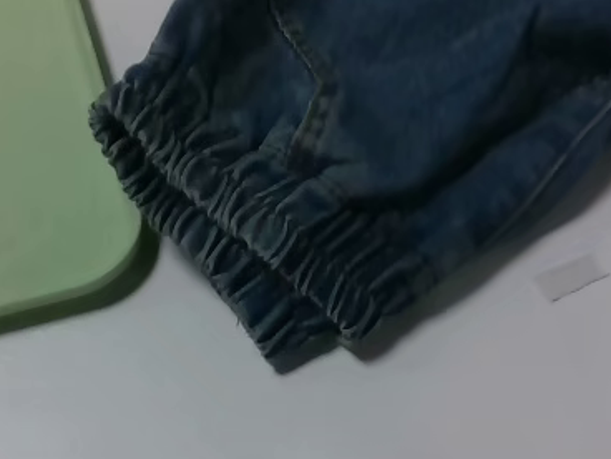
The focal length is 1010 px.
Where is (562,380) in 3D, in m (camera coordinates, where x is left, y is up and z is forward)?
(-0.096, -0.056, 0.385)

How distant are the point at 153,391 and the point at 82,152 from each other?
0.12m

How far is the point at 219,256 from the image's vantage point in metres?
0.37

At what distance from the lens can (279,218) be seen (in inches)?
14.36

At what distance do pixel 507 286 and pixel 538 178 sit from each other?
1.76 inches

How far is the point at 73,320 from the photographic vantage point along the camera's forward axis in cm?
38.6

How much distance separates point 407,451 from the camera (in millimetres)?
365

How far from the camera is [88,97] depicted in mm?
447

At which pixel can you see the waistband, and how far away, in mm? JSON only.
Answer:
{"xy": [251, 243], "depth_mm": 363}

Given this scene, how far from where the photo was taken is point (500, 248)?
16.36 inches

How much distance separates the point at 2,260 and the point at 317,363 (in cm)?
13.2

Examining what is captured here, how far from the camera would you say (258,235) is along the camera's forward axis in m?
0.36

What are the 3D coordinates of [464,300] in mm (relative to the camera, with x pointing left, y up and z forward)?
(-62, -28, 402)

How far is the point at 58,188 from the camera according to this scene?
41.8 centimetres

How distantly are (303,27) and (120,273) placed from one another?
0.418ft
